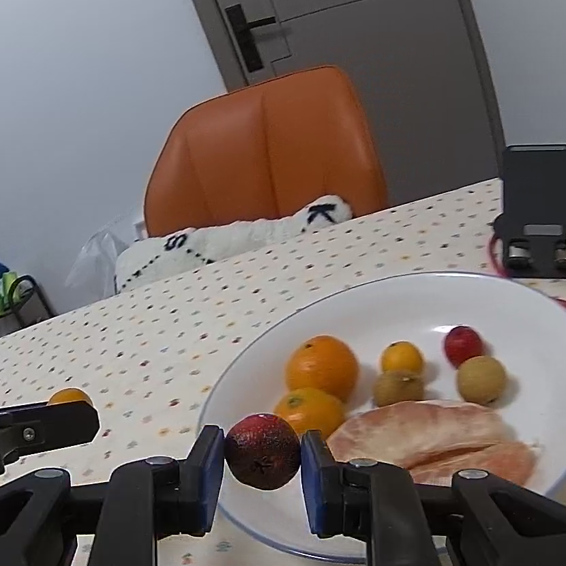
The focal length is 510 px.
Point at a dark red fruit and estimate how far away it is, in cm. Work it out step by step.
Location: (260, 444)
Endpoints: (262, 414), (262, 489)
Size in the image = 489 - 414 = 75 px
Actual size ≈ 2.1 cm
Distance from the camera = focal length · actual size / size in the image = 510 · 2.1 / 75 = 14.3 cm
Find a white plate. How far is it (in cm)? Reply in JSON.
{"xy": [552, 397], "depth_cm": 21.6}
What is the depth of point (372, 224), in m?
0.519
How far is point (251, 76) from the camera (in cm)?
154.5
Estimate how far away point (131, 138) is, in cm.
166.8
